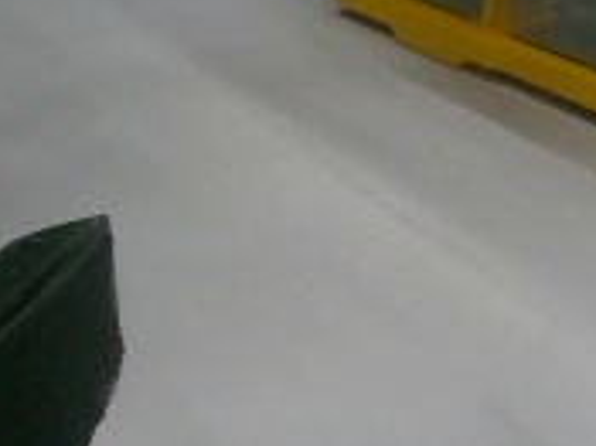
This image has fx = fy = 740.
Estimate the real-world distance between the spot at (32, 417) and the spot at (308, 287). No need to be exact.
Around 18 cm.
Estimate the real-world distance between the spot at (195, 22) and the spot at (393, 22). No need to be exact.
Around 13 cm.
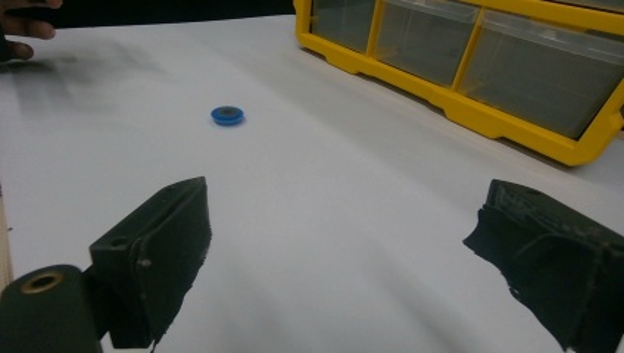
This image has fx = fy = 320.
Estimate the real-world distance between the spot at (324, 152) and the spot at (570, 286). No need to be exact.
Around 21 cm.
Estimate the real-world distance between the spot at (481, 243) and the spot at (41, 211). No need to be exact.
Around 24 cm.
